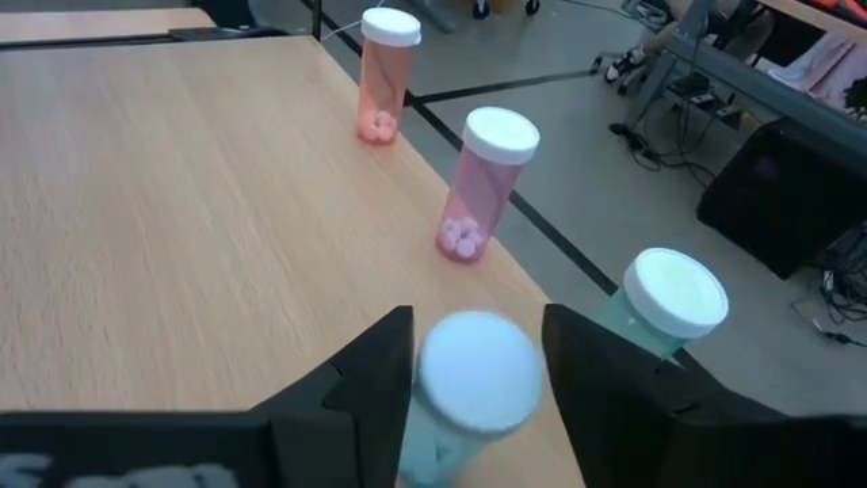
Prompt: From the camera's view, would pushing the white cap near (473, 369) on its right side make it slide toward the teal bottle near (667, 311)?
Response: No.

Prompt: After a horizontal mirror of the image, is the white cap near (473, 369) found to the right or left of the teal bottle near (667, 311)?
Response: Right.

